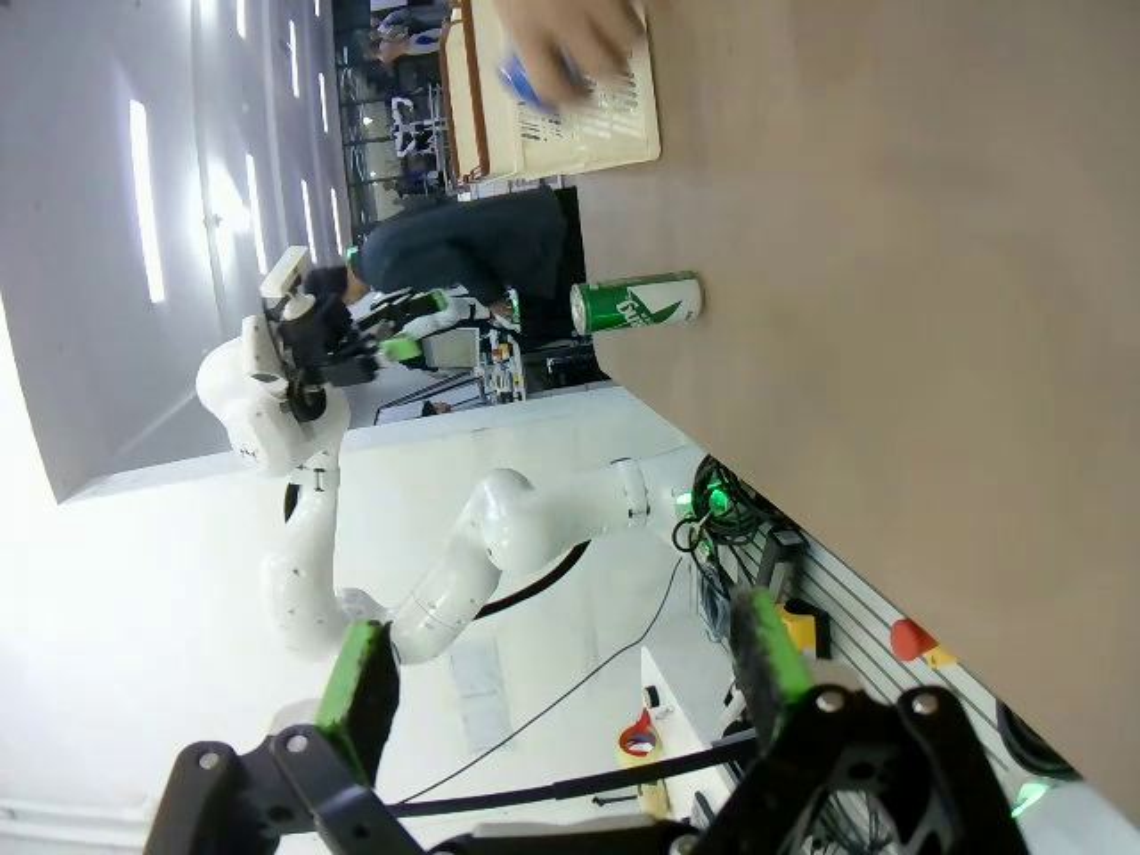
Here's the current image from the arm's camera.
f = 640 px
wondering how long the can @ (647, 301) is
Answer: Roughly 13.7 cm.
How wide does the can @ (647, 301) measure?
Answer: Roughly 5.0 cm.
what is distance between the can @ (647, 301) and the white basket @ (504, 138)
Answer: Roughly 23.1 cm.
